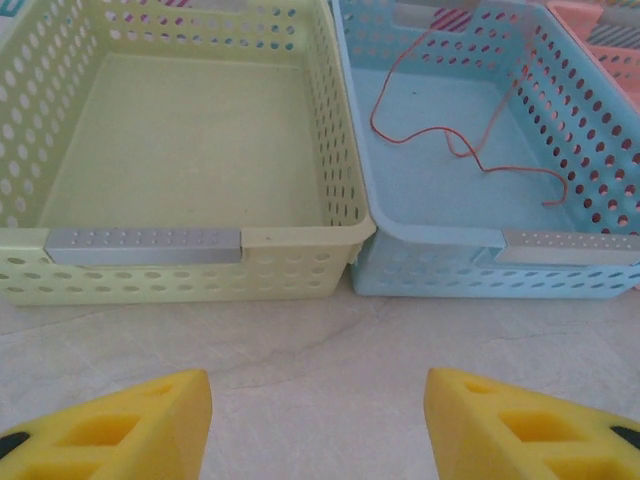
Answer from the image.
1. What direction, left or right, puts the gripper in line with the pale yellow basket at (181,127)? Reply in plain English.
Left.
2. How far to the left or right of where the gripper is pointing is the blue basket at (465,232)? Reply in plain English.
For the blue basket at (465,232): 7 cm to the right.
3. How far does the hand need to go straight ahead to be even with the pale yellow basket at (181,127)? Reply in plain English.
Something like 27 cm.
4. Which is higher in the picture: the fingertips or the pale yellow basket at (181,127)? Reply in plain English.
In the picture, the pale yellow basket at (181,127) appears higher than the fingertips.
